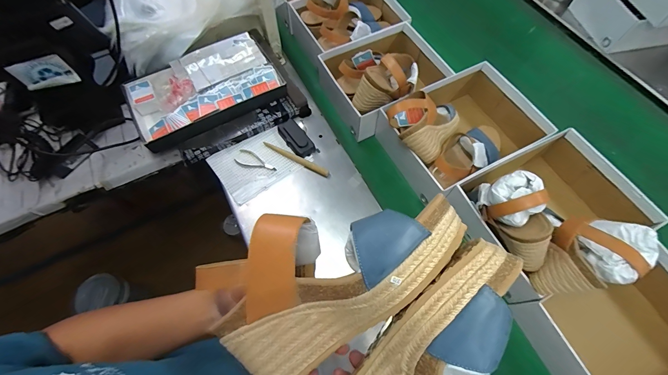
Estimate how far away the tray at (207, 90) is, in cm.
72.6
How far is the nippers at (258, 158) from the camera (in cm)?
69.6
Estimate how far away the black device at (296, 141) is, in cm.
71.3
